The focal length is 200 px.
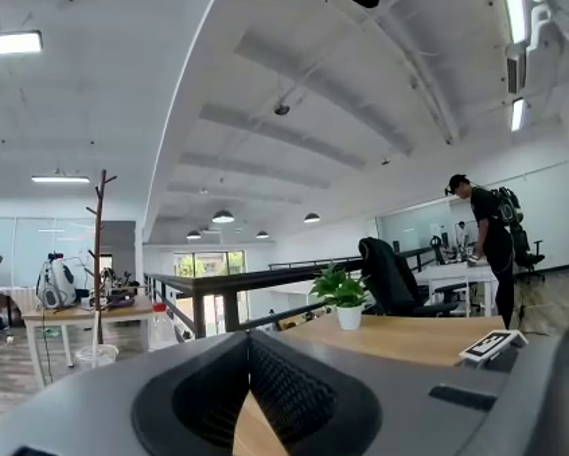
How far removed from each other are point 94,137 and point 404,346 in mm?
4745

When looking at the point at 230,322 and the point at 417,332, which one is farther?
the point at 230,322

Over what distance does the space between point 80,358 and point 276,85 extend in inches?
139.46

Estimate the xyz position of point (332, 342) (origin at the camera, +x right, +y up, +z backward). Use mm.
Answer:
(176, -388, -645)

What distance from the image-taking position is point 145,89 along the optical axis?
2147mm

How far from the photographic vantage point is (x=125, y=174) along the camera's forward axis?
3911mm

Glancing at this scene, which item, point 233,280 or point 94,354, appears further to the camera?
point 233,280

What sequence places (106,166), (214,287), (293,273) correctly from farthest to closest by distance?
1. (106,166)
2. (293,273)
3. (214,287)

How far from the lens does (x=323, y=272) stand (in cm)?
85.8

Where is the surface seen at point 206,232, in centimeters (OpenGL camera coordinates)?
(-239.2, -11.6, -593.8)

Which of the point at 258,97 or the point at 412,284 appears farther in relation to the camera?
the point at 258,97

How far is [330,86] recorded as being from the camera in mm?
2875

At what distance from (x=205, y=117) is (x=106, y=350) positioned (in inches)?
146.04

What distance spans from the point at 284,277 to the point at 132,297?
131.9 cm

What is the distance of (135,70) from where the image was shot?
1.809 metres

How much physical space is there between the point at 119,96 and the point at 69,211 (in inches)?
129.05

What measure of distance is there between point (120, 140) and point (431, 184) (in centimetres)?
744.8

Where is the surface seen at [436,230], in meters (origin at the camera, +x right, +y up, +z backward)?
(4.347, -0.047, -5.321)

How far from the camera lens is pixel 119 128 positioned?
8.610 ft

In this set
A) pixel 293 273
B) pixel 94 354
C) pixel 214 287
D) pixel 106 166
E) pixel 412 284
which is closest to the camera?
pixel 94 354

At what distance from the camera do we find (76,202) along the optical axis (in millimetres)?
3289

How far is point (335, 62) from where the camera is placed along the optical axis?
2.412 m

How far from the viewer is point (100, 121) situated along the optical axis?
7.600 ft
